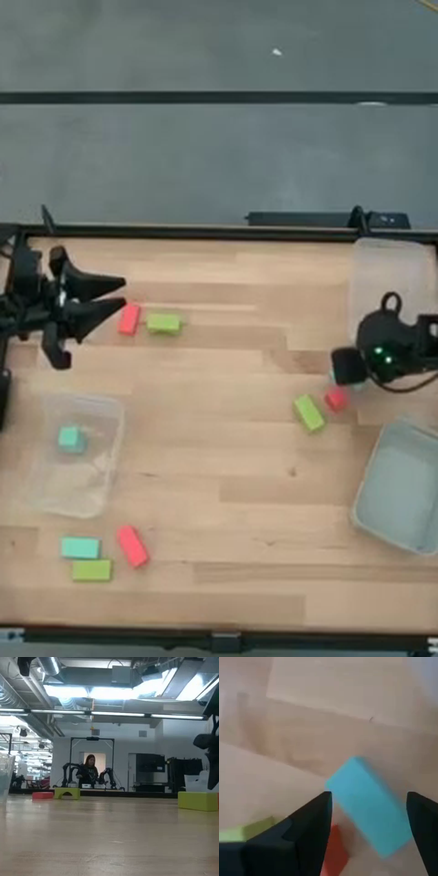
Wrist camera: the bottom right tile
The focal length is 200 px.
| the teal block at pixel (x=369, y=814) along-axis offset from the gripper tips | 0.4 inches |
